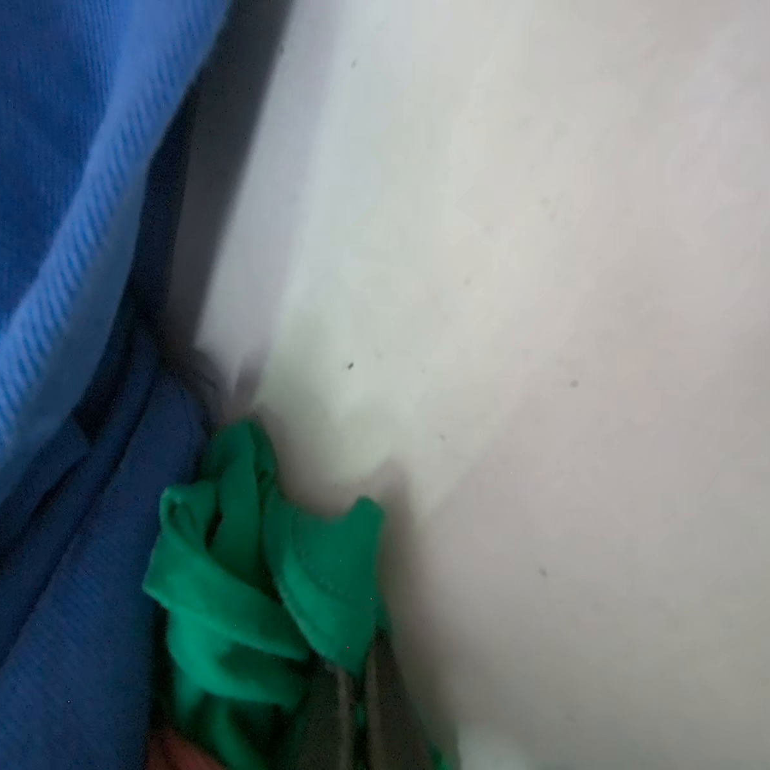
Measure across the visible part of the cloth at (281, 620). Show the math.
Real size ≈ 5.0 cm
Opposite edges: (161, 529), (352, 674)
Size in the image = sqrt((352 - 161)^2 + (674 - 529)^2) = 240 px
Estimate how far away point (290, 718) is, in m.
0.096
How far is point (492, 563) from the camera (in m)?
0.082
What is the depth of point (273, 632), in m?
0.091
